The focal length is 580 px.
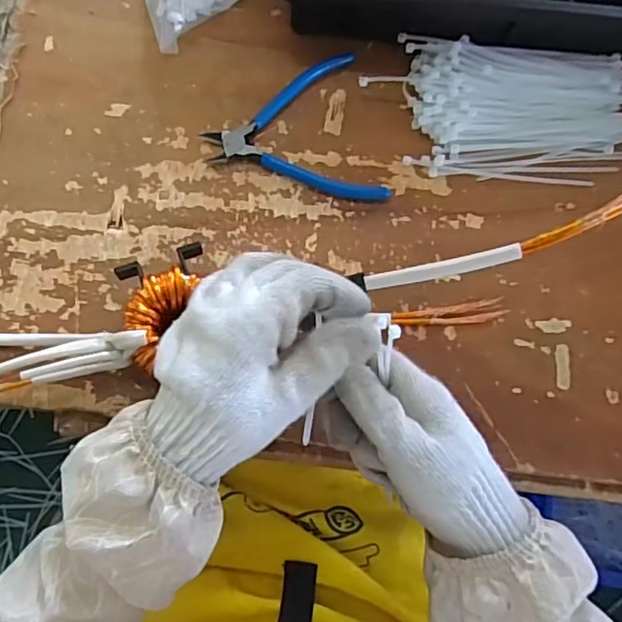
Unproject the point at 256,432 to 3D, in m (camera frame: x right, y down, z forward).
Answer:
(-0.029, 0.061, 0.286)

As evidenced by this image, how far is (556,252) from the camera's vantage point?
46.4cm

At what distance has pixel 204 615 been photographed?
43.7 cm

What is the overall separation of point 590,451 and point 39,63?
1.731 feet

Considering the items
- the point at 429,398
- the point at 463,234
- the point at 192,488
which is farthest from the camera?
the point at 463,234

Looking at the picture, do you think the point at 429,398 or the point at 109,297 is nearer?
the point at 429,398

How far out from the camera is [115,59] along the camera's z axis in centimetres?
48.2

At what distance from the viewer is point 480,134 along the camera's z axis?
478 millimetres

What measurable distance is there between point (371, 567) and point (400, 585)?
2.5 centimetres

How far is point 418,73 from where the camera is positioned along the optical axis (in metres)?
0.489

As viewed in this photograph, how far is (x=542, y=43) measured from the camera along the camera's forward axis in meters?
0.482

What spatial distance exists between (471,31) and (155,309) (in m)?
0.331

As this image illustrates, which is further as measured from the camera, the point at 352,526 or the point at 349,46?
the point at 349,46

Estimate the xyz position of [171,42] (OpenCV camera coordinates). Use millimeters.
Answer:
(-120, -225, 482)

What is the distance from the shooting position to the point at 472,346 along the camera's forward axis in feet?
1.457

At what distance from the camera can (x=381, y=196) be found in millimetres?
468

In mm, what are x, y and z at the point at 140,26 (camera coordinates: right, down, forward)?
(-150, -245, 493)

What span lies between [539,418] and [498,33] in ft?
0.970

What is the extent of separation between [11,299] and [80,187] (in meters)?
0.104

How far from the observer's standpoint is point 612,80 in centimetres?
49.3

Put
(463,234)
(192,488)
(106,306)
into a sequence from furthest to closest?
(463,234) > (106,306) > (192,488)

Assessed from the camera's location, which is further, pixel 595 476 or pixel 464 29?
pixel 464 29

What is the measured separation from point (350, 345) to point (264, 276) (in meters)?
0.060
